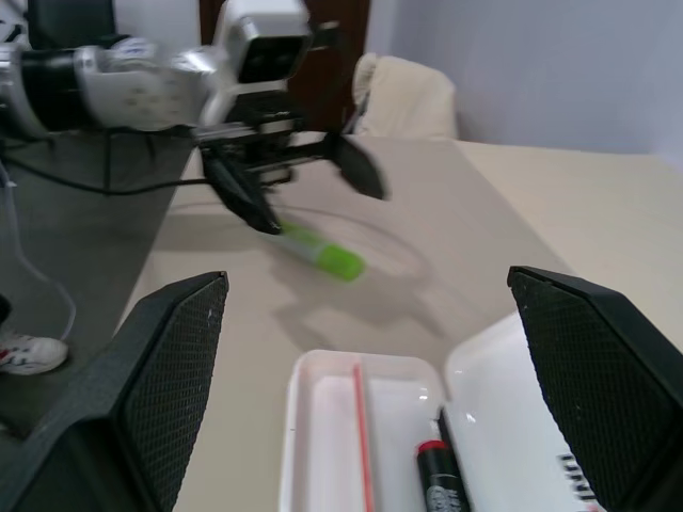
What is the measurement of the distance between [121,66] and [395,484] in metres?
0.312

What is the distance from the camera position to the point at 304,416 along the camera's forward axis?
0.798ft

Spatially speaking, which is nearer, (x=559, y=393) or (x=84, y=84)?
(x=559, y=393)

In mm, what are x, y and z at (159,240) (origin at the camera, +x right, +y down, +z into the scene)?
(-154, -13, 366)

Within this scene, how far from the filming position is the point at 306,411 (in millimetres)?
247

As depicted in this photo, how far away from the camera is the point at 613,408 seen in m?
0.066

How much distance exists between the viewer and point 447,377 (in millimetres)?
266

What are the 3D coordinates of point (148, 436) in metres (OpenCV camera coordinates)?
(-0.027, 0.027, 0.061)

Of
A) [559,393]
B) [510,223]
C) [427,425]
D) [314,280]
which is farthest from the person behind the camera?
[510,223]

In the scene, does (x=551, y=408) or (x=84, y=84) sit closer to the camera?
(x=551, y=408)

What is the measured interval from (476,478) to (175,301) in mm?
204

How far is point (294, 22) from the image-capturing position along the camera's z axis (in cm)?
23.7

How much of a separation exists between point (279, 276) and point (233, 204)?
116 millimetres

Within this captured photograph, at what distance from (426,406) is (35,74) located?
33.7cm

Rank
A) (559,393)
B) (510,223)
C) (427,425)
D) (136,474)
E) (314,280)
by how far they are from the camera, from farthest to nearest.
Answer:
(510,223) > (314,280) > (427,425) > (559,393) > (136,474)

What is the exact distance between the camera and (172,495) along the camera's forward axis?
2.65 inches

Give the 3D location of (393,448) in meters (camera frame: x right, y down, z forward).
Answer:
(0.032, 0.108, 0.233)

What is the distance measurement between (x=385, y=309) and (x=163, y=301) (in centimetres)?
26.1

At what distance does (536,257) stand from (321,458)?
0.975 feet

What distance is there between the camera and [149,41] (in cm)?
29.8

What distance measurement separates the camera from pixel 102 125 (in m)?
0.308

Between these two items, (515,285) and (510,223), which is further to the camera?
(510,223)

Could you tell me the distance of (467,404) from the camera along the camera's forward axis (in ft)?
0.815
